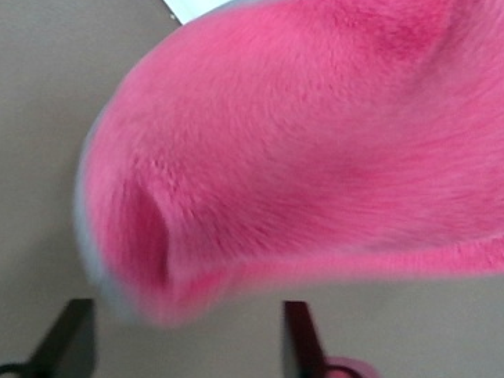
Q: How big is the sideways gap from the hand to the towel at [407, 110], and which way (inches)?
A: 2.2 right
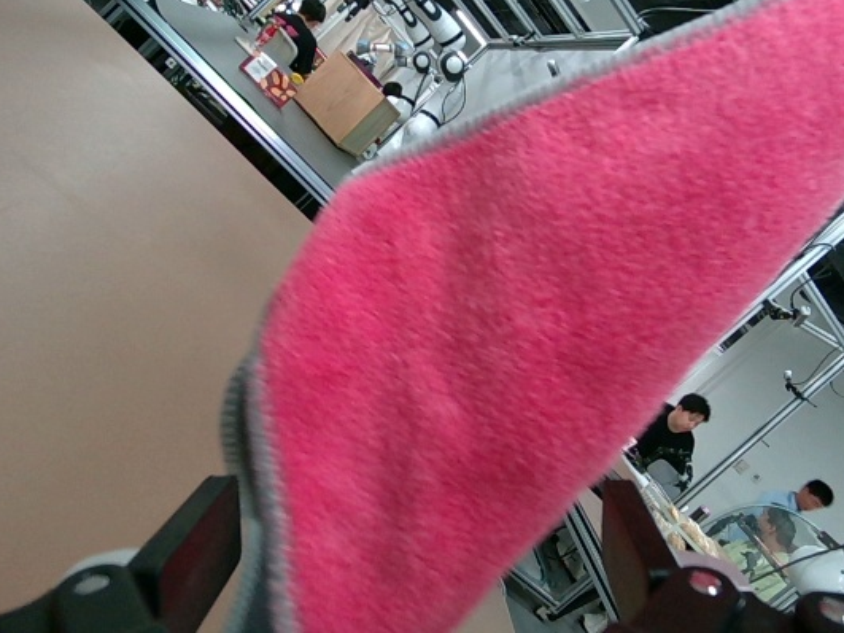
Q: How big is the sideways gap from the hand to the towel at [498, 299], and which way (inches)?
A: 0.7 right
